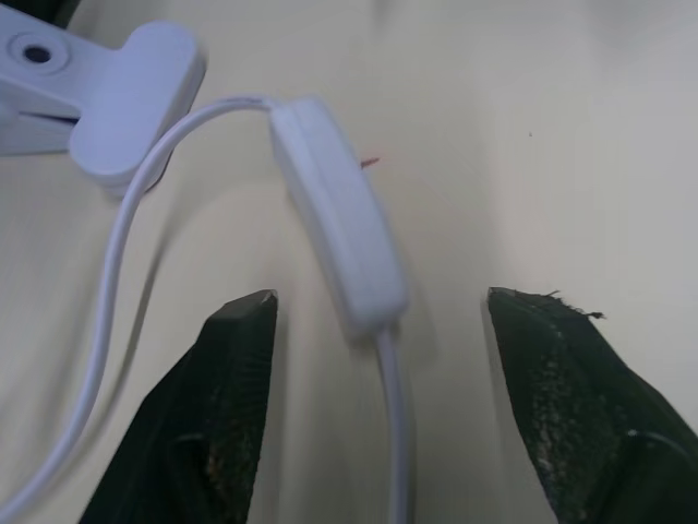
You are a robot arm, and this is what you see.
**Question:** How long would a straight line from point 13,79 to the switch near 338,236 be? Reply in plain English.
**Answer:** Point 13,79 and the switch near 338,236 sit about 0.145 m from each other.

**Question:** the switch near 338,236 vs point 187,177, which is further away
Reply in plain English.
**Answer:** Comparing point 187,177 and the switch near 338,236, the more distant object is point 187,177.

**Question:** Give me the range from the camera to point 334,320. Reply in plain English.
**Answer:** The distance between the lens and point 334,320 is 0.121 m.

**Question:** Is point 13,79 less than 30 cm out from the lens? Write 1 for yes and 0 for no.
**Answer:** 1

